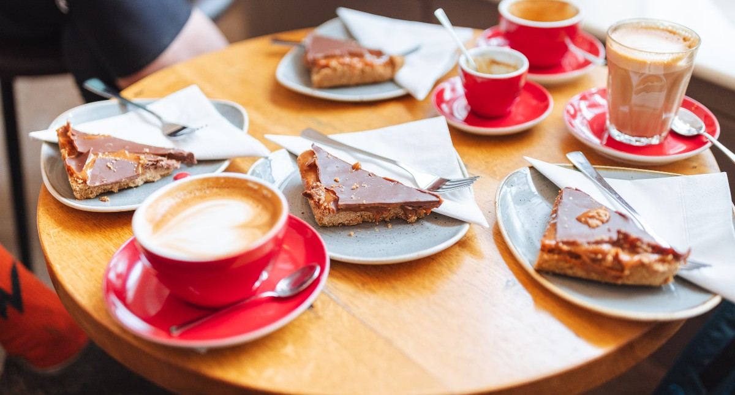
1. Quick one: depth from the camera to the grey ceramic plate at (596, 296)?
Roughly 594 mm.
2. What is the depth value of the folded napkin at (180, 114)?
Roughly 820 mm.
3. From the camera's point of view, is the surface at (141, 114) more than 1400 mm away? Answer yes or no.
No.
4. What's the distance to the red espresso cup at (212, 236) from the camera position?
Roughly 565 mm.
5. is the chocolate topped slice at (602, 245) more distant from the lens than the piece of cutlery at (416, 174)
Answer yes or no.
No.
